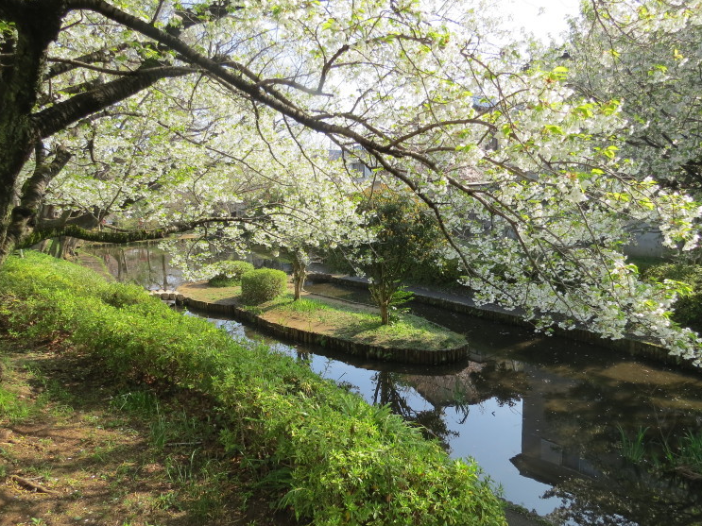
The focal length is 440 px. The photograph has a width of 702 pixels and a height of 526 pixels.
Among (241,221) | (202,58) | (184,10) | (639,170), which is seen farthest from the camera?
(639,170)

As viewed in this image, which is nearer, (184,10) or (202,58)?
(202,58)

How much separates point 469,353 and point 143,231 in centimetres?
790

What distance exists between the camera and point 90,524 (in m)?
2.85

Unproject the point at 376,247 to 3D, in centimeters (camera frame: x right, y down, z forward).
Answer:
(61, -36, 1051)

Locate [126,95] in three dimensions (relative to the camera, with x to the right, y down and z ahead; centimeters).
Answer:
(-188, -139, 365)

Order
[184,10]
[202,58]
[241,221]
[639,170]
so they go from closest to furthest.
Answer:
[202,58] < [184,10] < [241,221] < [639,170]

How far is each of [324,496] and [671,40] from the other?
29.1ft

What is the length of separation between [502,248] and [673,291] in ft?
7.78

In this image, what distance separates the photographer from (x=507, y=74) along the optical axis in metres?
2.74

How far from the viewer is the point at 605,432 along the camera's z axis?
6659 millimetres

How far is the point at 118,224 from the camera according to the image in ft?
79.4

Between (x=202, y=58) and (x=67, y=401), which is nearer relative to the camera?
(x=202, y=58)

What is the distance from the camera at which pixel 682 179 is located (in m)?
7.97

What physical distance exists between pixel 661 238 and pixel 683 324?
19.0 feet

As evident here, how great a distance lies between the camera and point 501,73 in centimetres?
278

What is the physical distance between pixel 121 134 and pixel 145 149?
389 millimetres

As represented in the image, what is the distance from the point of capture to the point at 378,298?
437 inches

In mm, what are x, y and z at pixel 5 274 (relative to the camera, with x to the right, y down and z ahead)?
(-5847, 194, 7333)

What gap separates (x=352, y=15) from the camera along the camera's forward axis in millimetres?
3161

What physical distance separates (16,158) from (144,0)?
2.11 m

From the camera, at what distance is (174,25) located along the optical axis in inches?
159

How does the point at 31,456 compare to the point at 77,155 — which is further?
the point at 77,155
